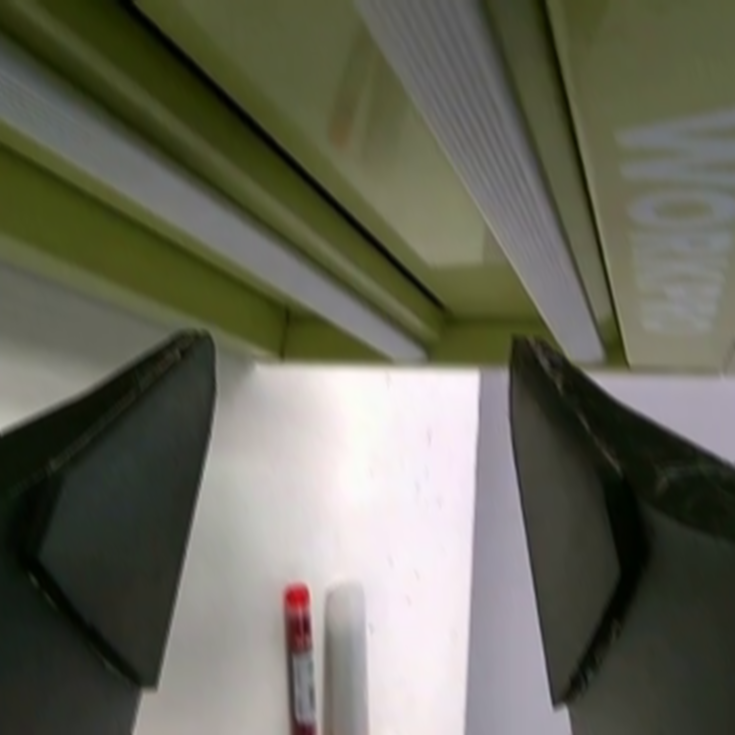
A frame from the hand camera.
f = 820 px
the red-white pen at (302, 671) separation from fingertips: 0.266 m
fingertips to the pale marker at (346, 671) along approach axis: 0.017 m
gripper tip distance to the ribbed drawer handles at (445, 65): 0.067 m
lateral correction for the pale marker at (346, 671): Left
